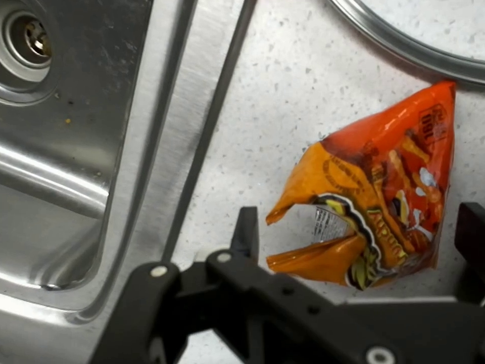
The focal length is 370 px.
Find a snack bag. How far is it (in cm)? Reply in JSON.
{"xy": [388, 177], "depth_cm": 16.4}
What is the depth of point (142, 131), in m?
0.224
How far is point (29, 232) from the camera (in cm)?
33.2
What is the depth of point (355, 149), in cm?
16.5
